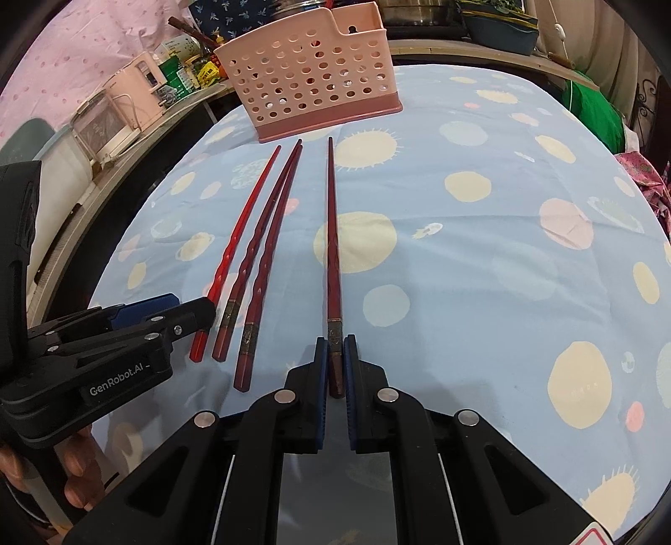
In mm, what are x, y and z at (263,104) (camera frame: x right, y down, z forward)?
(-87, -209, 245)

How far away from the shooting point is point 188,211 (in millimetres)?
251

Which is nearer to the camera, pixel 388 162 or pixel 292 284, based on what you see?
pixel 292 284

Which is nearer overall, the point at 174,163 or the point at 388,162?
the point at 388,162

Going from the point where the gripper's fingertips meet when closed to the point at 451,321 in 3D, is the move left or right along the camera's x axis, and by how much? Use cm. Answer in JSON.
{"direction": "right", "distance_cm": 5.5}

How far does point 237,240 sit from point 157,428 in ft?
0.51

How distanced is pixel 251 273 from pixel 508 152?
234mm

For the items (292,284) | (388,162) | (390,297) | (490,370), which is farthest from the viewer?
(388,162)

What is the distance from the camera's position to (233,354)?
14.2cm

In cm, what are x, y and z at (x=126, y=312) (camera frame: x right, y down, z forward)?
(-14.1, 2.0, 13.1)

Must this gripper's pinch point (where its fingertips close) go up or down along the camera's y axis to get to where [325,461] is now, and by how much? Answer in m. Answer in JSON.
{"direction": "down", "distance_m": 0.047}

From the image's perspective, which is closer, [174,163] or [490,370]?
[490,370]

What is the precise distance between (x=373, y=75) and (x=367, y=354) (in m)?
0.28

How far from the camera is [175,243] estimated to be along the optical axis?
0.22 metres

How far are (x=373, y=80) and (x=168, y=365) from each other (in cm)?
30.7

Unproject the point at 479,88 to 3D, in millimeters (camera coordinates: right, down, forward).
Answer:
(212, -289, 262)

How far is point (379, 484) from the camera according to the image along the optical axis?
8.8 cm

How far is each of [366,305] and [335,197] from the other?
0.10m

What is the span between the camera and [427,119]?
0.22 meters

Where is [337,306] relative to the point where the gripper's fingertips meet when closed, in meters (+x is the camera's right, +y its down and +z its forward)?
(-0.001, -0.023, 0.010)

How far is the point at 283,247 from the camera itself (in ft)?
0.58

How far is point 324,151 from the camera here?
232mm

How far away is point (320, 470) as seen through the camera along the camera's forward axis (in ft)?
0.32

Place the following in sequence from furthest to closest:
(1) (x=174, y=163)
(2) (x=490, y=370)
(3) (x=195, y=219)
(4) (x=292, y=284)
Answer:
(1) (x=174, y=163)
(3) (x=195, y=219)
(4) (x=292, y=284)
(2) (x=490, y=370)

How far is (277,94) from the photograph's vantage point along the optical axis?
23.3cm

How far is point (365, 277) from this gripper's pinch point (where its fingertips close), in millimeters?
45

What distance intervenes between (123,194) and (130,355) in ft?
2.21
